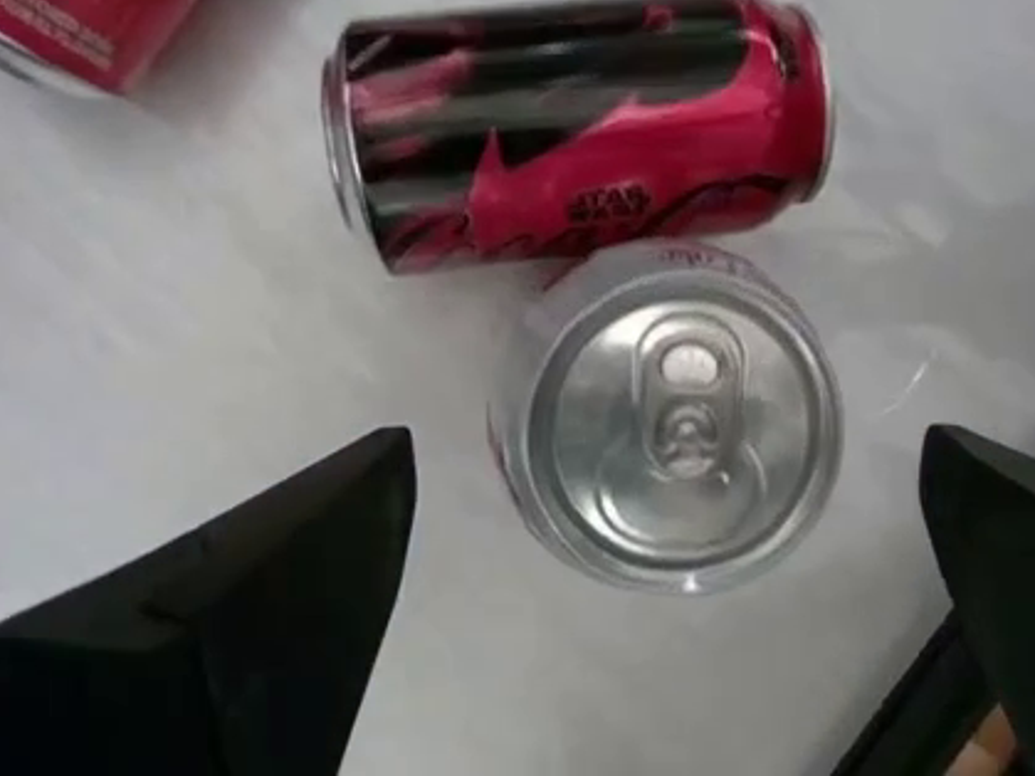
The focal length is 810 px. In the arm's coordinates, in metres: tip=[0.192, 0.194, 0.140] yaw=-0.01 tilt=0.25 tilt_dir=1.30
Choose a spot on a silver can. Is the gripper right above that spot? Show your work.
Silver can: at (697, 525)
Where the gripper would land: (602, 334)
Error right in the picture: about 0.009 m
Error up in the picture: about -0.022 m
Picture right, in the arm's axes = (cos(yaw), sin(yaw)) = (cos(-0.01), sin(-0.01)) = (1.000, -0.010)
Picture up, in the arm's axes = (-sin(yaw), cos(yaw)) = (0.010, 1.000)
Move = error right * picture right + error up * picture up = 0.009 * (1.000, -0.010) + (-0.022) * (0.010, 1.000) = (0.009, -0.022) m
New position = tip + move = (0.192, 0.194) + (0.009, -0.022) = (0.201, 0.172) m
Distance to move = sqrt(0.009^2 + (-0.022)^2) = 0.024 m
Lined up (within 0.02 m)? 0.024 >= 0.02, so no
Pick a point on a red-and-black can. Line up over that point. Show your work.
Red-and-black can: at (549, 132)
Where the gripper would land: (602, 334)
Error right in the picture: about -0.017 m
Error up in the picture: about 0.055 m
Picture right, in the arm's axes = (cos(yaw), sin(yaw)) = (cos(-0.01), sin(-0.01)) = (1.000, -0.010)
Picture up, in the arm's axes = (-sin(yaw), cos(yaw)) = (0.010, 1.000)
Move = error right * picture right + error up * picture up = -0.017 * (1.000, -0.010) + 0.055 * (0.010, 1.000) = (-0.016, 0.055) m
New position = tip + move = (0.192, 0.194) + (-0.016, 0.055) = (0.176, 0.249) m
Distance to move = sqrt((-0.016)^2 + 0.055^2) = 0.057 m
Lined up before moving (within 0.02 m)? 0.057 >= 0.02, so no
